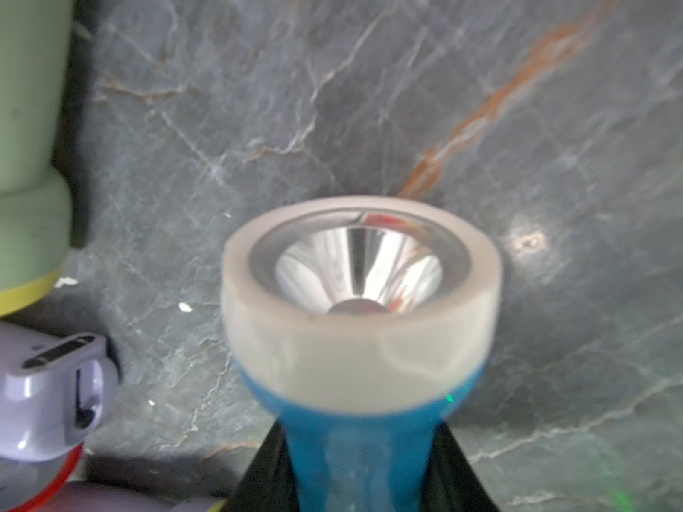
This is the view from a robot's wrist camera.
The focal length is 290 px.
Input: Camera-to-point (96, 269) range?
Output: 110 mm
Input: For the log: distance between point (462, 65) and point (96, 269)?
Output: 132 mm
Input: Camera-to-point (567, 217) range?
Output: 63 mm
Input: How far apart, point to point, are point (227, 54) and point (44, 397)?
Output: 120 mm
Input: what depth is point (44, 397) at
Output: 103 mm
